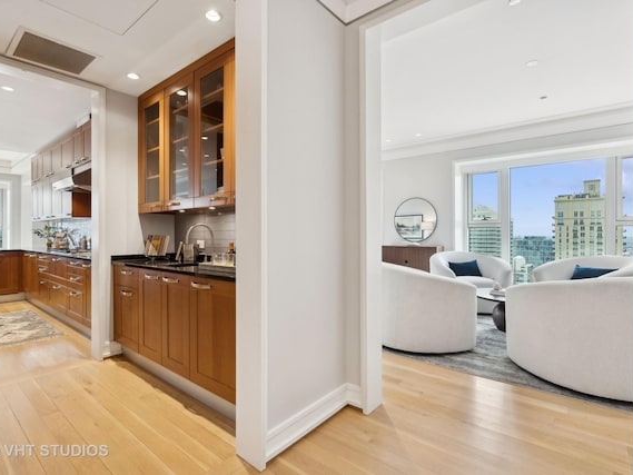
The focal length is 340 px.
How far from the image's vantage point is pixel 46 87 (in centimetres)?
322

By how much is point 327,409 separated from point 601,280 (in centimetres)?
203

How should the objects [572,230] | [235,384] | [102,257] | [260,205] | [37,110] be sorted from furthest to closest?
[572,230], [37,110], [102,257], [235,384], [260,205]

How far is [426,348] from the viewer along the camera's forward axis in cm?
320

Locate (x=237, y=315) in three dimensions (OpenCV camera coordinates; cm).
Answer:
(-41, 40, 176)

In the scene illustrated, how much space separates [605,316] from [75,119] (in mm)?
5663

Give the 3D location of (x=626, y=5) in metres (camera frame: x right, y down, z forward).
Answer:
(2.21, -1.66, 2.51)

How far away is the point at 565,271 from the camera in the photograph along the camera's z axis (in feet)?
14.6

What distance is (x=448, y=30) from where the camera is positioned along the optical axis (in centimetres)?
288

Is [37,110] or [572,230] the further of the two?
[572,230]

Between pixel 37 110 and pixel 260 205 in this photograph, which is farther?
pixel 37 110

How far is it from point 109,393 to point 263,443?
1434mm

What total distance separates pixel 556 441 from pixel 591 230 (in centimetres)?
436

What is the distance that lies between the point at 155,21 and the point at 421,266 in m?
5.17

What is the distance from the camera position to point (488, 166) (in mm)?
5968

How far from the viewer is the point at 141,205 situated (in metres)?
3.29

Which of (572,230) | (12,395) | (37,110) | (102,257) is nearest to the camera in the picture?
(12,395)

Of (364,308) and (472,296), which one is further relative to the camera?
(472,296)

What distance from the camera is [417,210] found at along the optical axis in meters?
6.47

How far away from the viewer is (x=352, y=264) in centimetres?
226

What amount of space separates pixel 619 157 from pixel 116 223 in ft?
21.1

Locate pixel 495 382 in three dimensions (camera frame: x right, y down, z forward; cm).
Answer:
(135, 110, 264)

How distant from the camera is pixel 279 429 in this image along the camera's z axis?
1.77 metres
